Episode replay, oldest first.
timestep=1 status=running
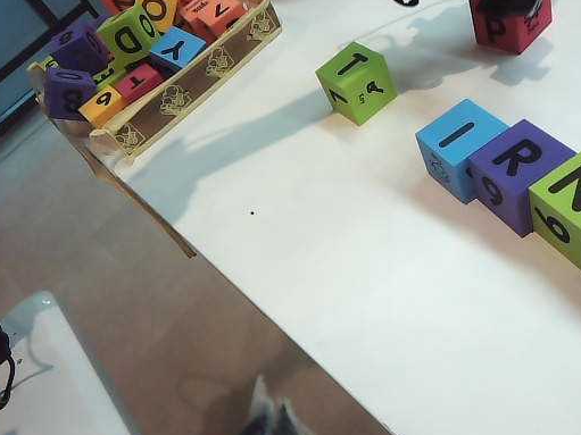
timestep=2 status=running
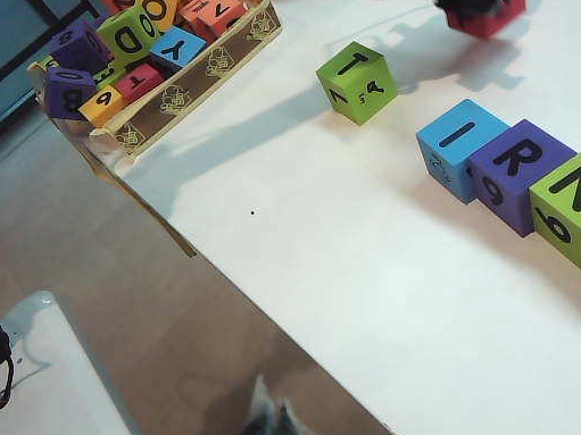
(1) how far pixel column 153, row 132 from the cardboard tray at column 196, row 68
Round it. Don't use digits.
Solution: Four inches.
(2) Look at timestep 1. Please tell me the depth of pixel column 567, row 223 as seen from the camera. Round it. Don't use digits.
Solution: Twelve inches.
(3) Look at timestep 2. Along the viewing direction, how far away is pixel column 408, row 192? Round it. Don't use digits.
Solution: Seventeen inches.
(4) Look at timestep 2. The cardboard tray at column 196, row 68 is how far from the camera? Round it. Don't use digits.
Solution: Twenty-five inches.
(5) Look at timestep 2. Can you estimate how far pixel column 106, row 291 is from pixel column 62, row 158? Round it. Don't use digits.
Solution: Thirty-seven inches.
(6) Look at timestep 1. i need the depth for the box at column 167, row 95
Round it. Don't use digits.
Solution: Twenty-five inches.
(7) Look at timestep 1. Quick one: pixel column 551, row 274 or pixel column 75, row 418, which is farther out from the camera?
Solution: Pixel column 75, row 418.
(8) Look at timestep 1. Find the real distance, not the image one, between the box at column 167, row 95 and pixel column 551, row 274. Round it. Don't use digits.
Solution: Nineteen inches.
